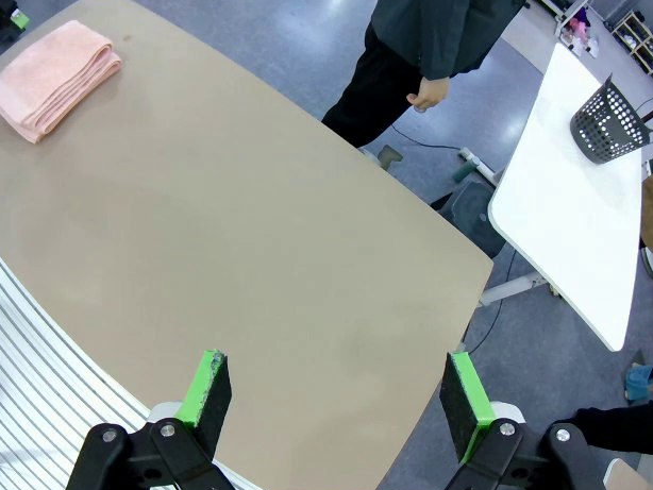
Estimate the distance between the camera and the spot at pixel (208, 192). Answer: 24.8 inches.
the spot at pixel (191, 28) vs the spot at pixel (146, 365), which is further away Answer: The spot at pixel (191, 28).
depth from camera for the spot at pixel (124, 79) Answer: 25.9 inches.
